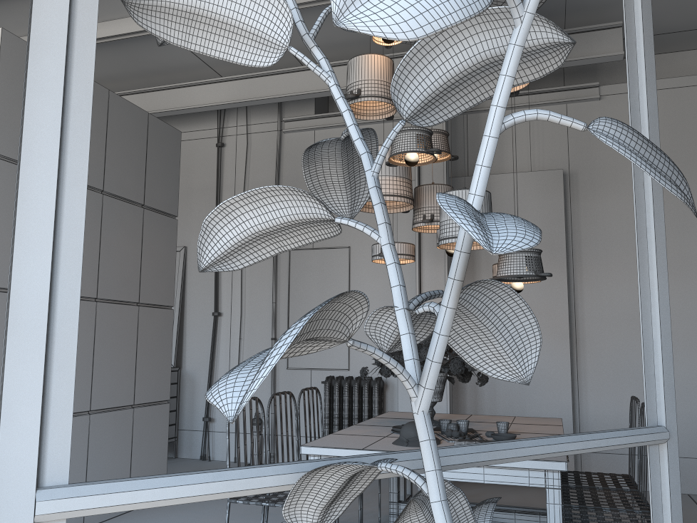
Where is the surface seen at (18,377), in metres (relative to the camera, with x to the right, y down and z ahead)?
(-0.24, 0.08, 0.45)

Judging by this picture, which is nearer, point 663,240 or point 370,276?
point 663,240

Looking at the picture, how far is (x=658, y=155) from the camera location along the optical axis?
1.19ft

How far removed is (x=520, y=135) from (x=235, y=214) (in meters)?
6.41

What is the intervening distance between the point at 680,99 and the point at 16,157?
226 inches

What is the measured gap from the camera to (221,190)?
7.49 m

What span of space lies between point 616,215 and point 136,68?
17.4 ft

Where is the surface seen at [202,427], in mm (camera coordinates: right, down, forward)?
(-1654, 1881, 7161)

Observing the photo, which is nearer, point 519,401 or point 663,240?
point 663,240

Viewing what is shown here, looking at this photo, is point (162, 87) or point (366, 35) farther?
point (162, 87)

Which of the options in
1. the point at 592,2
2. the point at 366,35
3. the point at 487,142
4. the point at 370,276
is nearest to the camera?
the point at 487,142

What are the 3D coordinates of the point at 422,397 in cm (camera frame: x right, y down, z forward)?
(4, 8, 37)

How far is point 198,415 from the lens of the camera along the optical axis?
7198 millimetres

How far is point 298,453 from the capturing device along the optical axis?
426cm

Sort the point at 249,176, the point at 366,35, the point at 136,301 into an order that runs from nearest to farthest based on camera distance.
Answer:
the point at 136,301
the point at 366,35
the point at 249,176

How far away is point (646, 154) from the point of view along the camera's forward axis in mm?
358

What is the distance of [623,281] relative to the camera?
19.7 ft

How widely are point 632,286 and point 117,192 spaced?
4.68 metres

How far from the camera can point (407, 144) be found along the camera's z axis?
3750mm

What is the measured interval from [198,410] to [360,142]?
716cm

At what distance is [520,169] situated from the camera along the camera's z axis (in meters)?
6.45

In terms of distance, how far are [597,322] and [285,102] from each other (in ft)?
13.7

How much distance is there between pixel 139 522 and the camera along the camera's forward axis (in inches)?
180
